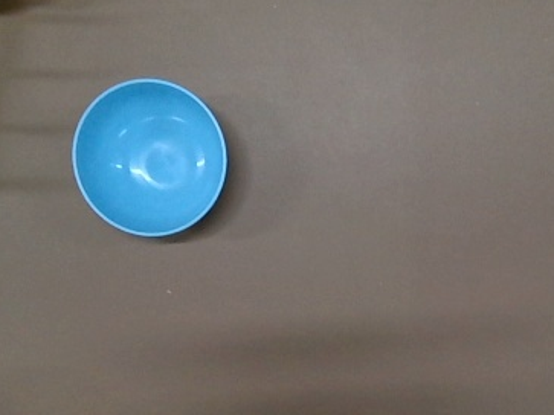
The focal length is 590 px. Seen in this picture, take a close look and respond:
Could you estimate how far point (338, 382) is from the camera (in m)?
0.563

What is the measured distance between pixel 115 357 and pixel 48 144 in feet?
0.702

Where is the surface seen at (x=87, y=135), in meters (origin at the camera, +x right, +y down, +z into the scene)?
(-0.161, -0.061, 0.535)

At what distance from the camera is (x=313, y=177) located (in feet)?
1.848

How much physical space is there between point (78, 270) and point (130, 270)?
0.167 feet

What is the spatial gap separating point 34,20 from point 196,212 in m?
0.236

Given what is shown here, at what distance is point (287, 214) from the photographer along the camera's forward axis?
0.566 metres

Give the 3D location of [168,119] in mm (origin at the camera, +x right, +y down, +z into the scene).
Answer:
(-96, -78, 559)

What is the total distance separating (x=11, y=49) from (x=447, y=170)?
1.385ft

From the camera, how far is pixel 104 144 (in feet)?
1.802

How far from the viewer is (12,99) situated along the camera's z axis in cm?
59.2

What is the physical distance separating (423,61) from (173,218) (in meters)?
0.271

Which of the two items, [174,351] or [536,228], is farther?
[174,351]

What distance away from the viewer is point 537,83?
541 mm

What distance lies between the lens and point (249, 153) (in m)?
0.569

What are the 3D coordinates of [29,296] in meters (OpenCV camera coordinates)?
(-0.240, 0.088, 0.594)

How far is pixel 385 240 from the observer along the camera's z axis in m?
0.557

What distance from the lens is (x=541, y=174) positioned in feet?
1.775

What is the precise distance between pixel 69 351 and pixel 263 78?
32.5 centimetres

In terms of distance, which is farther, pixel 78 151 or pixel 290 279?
pixel 290 279
